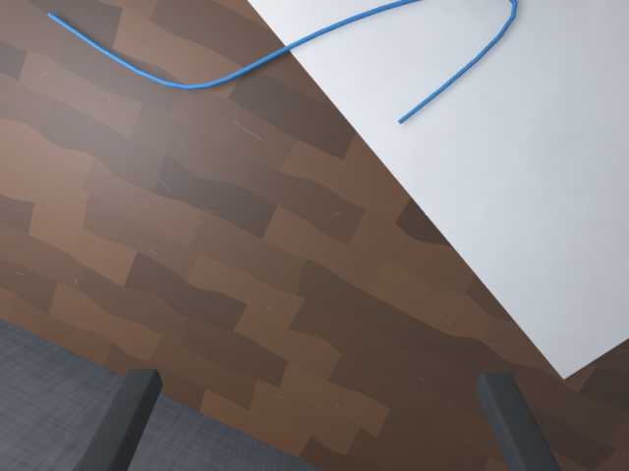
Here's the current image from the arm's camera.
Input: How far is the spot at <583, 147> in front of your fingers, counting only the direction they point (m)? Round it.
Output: 0.21 m
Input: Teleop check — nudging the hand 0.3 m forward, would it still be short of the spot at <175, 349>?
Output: no
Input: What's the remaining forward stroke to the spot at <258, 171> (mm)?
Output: 221 mm
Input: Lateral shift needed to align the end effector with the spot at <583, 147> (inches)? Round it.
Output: right: 8 in
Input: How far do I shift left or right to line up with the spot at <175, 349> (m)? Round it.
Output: left: 0.14 m
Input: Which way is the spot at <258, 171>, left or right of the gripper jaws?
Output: left
